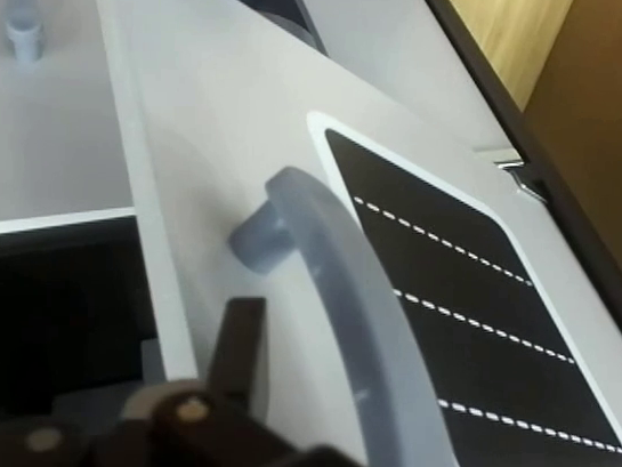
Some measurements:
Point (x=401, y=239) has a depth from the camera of 0.28 m.
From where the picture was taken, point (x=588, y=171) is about 0.69 m away.
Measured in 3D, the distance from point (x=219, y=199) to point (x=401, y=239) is 0.09 m.
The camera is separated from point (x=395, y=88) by 0.49 m.
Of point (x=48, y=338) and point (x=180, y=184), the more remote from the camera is point (x=48, y=338).
